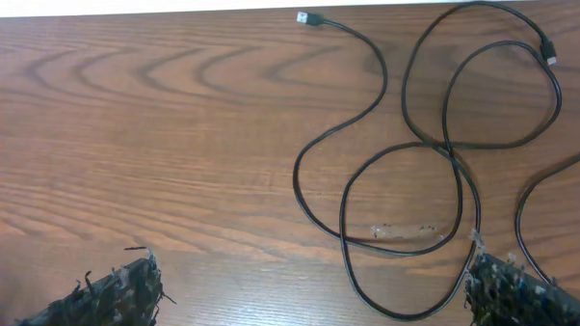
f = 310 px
Distance from the fingertips to the small plug at <549, 52>: 44 cm.
